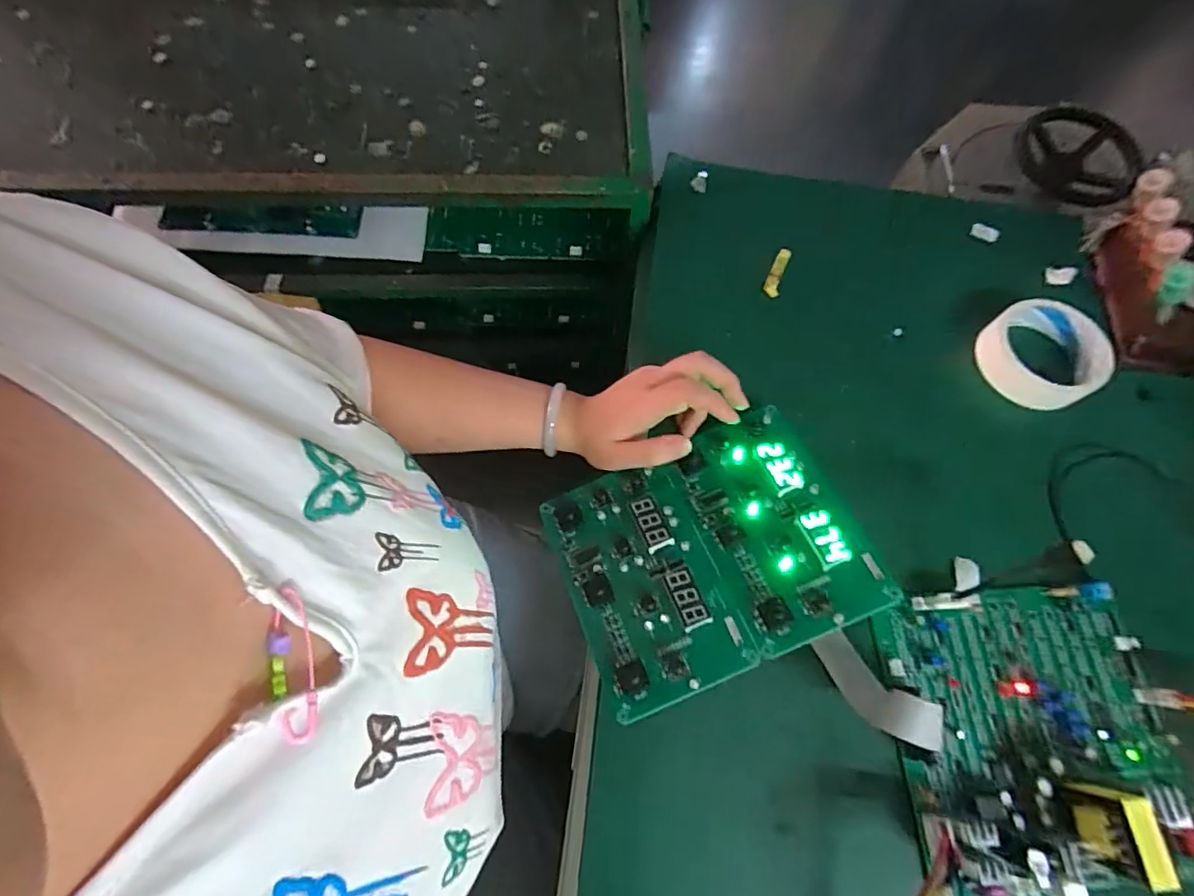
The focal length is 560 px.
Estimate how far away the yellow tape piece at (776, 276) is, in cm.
50.7
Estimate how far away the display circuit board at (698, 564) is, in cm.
39.1
